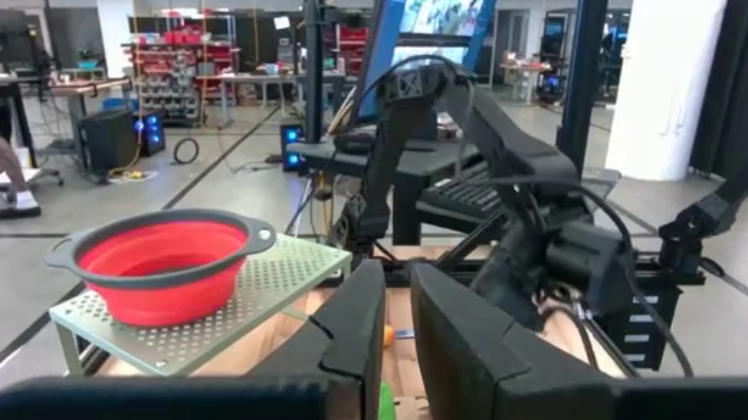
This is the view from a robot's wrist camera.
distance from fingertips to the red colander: 17.4 in
